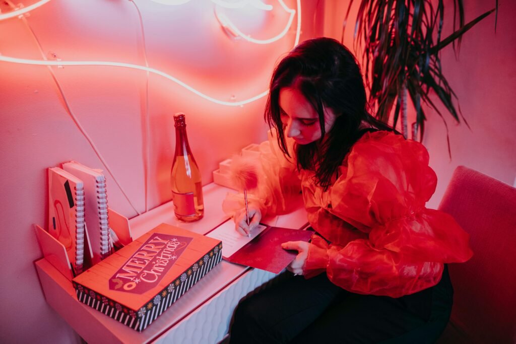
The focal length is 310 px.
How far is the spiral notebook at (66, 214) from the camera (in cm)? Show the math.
Endpoints: (72, 175), (74, 273)
True size ≈ 26.7 cm
Size in pixels = sqrt((74 - 72)^2 + (273 - 175)^2) = 98 px
Depth = focal length * true size / size in pixels = 310 * 26.7 / 98 = 84.5 cm
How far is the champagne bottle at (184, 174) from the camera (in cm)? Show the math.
Endpoints: (178, 113), (190, 221)
True size ≈ 38.8 cm
Size in pixels = sqrt((190 - 178)^2 + (221 - 113)^2) = 109 px
Depth = focal length * true size / size in pixels = 310 * 38.8 / 109 = 110.3 cm
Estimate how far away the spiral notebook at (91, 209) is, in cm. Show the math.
Endpoints: (73, 161), (106, 256)
True size ≈ 27.5 cm
Size in pixels = sqrt((106 - 73)^2 + (256 - 161)^2) = 101 px
Depth = focal length * true size / size in pixels = 310 * 27.5 / 101 = 84.4 cm
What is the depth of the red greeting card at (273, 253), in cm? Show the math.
Endpoints: (224, 259), (313, 232)
True size ≈ 28.2 cm
Size in pixels = sqrt((313 - 224)^2 + (259 - 232)^2) = 93 px
Depth = focal length * true size / size in pixels = 310 * 28.2 / 93 = 94.0 cm
